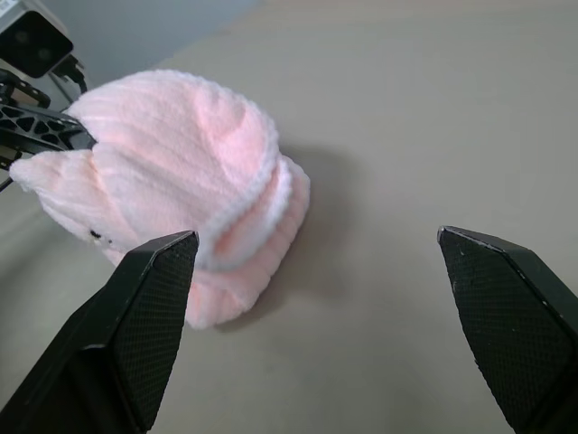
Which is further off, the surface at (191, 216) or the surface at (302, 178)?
The surface at (302, 178).

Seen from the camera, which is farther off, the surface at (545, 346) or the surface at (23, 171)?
The surface at (23, 171).

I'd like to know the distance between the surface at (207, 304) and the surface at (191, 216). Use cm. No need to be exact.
4 cm.

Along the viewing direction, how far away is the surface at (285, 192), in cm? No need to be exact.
19 cm.

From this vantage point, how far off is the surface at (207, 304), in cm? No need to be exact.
18 cm.

